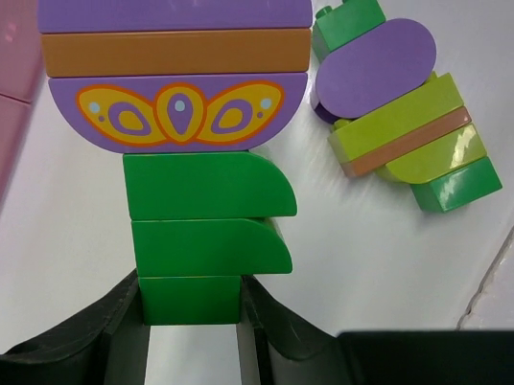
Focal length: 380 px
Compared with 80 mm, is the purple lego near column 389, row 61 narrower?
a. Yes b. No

a. Yes

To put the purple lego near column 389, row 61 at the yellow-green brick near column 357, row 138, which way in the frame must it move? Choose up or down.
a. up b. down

b. down

